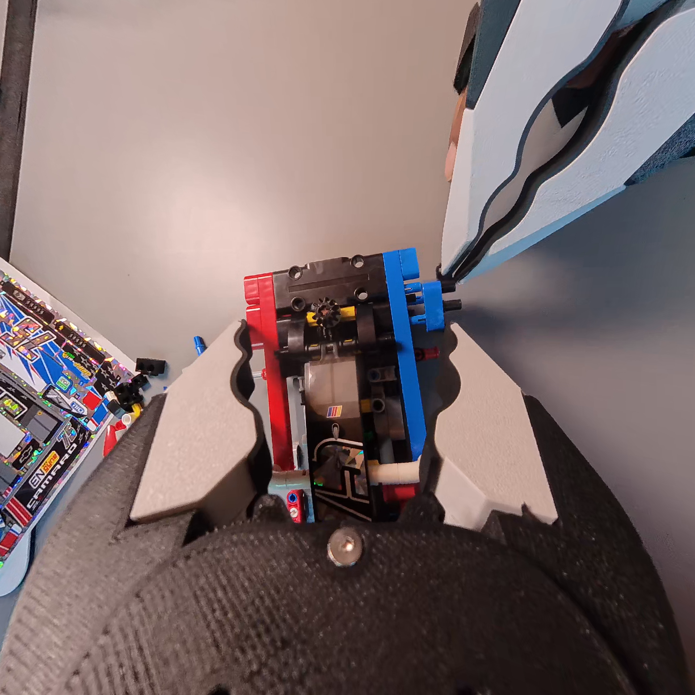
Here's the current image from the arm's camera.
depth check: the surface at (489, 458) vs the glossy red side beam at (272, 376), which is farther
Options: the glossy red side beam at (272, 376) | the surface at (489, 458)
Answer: the glossy red side beam at (272, 376)
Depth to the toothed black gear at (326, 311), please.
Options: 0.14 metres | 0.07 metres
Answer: 0.14 metres
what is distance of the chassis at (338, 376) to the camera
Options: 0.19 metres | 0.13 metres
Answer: 0.13 metres
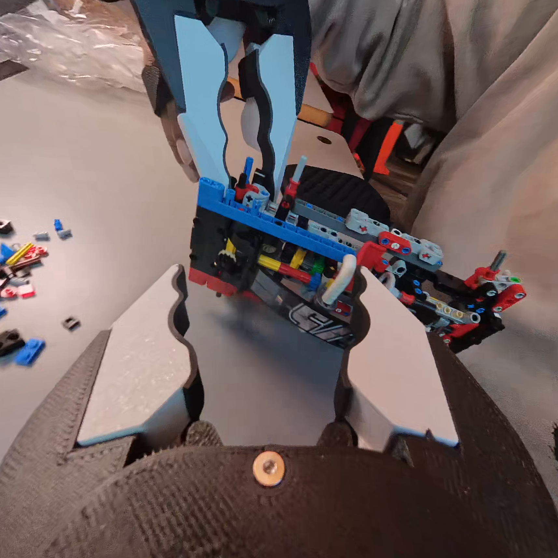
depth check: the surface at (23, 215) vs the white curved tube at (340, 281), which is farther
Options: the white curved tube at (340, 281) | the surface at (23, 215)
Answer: the surface at (23, 215)
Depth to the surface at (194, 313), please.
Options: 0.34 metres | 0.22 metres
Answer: 0.22 metres
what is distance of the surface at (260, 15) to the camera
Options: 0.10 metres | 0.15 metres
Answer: 0.15 metres
